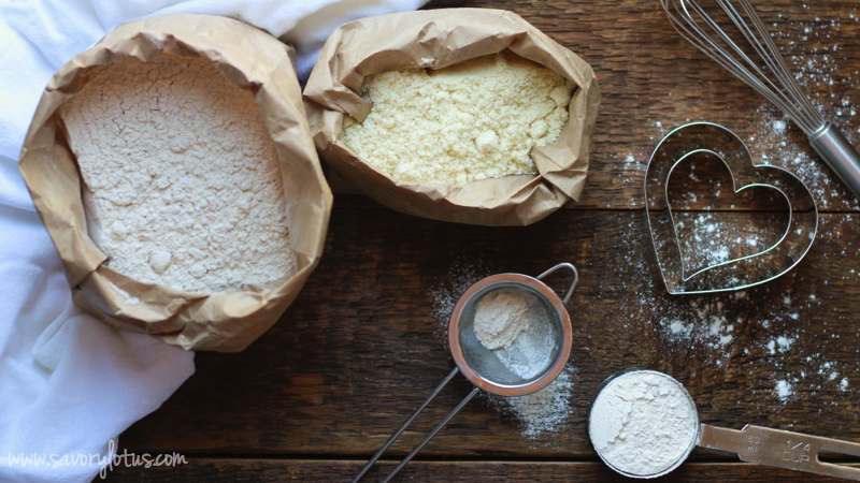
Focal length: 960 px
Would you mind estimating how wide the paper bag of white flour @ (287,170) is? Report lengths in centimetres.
About 15.1 centimeters, judging by the image.
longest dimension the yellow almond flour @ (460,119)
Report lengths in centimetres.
About 11.4 centimeters, I think.
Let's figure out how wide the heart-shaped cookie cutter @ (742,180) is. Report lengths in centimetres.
Something like 8.5 centimeters.
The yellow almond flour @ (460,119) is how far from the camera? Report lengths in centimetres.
It's 47.4 centimeters away.
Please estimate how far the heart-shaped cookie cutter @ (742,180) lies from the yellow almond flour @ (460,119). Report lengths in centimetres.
Around 17.0 centimeters, point to point.
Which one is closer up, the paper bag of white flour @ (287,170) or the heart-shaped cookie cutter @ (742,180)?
The paper bag of white flour, I think.
